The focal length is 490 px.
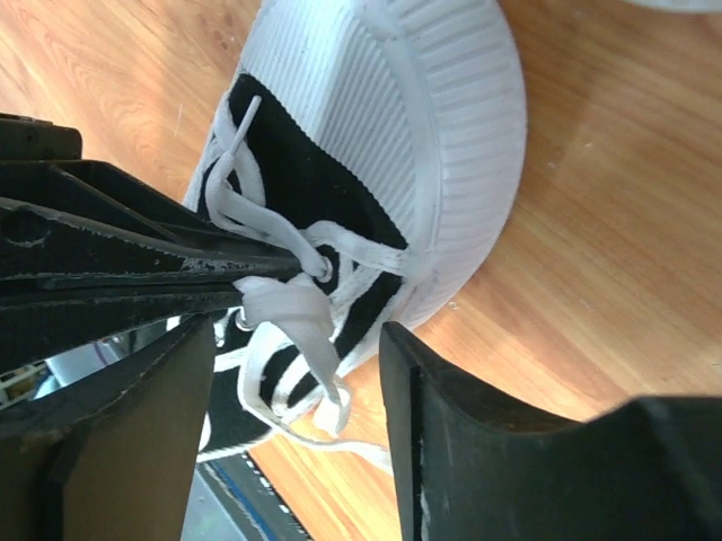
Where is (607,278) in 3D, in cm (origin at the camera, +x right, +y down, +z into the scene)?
(6.7, 0.2, 13.8)

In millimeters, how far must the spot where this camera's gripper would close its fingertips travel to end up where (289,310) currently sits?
17

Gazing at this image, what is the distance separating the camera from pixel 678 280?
12.7 cm

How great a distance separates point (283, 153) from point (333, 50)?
0.04 metres

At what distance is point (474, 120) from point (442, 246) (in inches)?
1.32

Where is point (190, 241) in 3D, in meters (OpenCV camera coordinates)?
(-0.051, -0.009, 0.140)

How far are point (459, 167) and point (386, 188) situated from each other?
1.9 cm

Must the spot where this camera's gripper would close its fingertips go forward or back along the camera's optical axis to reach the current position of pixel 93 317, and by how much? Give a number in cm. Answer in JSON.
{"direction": "back", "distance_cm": 3.4}

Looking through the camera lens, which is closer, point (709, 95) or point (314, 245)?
point (709, 95)

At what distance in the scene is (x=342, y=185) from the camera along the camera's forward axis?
0.440ft

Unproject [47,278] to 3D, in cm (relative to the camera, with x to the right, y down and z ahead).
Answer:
(-7.2, 0.2, 10.4)

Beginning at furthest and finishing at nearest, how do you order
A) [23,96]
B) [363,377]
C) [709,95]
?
[23,96] → [363,377] → [709,95]

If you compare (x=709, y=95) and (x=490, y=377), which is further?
(x=490, y=377)

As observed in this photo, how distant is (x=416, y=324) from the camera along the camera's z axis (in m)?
0.17

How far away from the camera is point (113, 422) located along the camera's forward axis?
71 mm

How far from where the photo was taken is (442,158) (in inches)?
4.56

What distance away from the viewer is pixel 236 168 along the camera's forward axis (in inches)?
5.86

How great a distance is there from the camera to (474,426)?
6.4 centimetres

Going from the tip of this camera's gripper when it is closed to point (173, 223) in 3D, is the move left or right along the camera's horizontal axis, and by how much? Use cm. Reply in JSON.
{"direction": "left", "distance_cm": 4.2}

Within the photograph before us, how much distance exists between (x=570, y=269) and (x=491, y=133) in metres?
0.05

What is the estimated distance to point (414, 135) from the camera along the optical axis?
11.5 cm

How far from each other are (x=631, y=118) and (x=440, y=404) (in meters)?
0.09

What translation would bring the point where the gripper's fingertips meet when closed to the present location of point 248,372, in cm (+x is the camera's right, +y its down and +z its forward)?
(-2.0, 2.0, 2.4)

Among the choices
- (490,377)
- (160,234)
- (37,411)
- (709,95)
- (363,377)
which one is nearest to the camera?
(37,411)

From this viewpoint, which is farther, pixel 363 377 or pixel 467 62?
pixel 363 377

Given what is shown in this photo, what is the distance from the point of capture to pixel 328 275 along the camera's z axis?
150 millimetres

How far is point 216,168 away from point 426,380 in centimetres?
9.9
